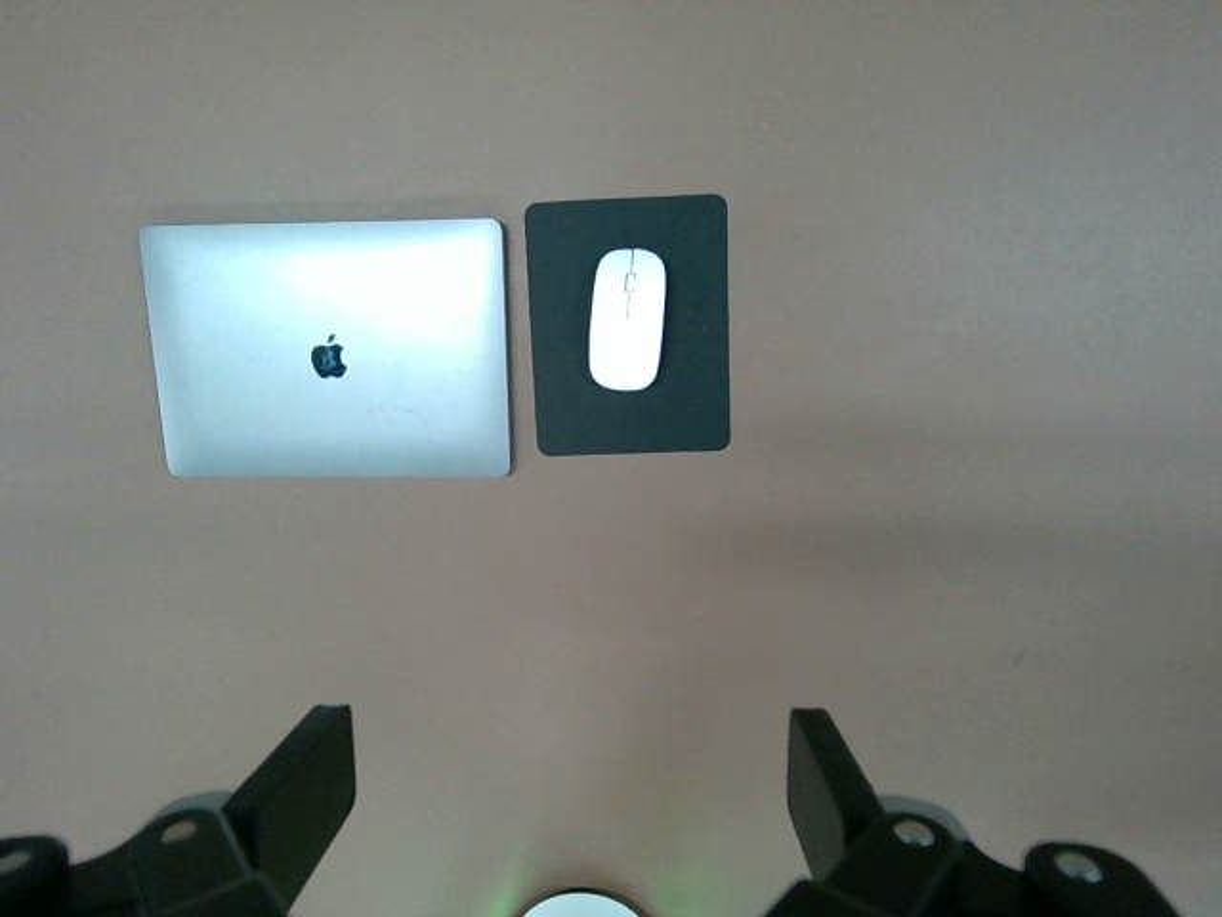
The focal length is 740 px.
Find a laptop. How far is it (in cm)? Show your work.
Pixel: (325, 348)
Opposite edges: (154, 355), (505, 347)
Span in pixels = √((505 − 154)² + (355 − 347)²) = 351 px
Actual span ≈ 30.4 cm
Distance = focal length × actual span ÷ span in pixels = 740 × 30.4 ÷ 351 = 64.1 cm
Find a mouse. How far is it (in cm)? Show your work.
Pixel: (631, 277)
Opposite edges: (623, 391), (631, 250)
Span in pixels = √((631 − 623)² + (391 − 250)²) = 141 px
Actual span ≈ 11.3 cm
Distance = focal length × actual span ÷ span in pixels = 740 × 11.3 ÷ 141 = 59.3 cm
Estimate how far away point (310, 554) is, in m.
0.657
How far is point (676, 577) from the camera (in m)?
0.650
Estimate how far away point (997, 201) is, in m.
0.586
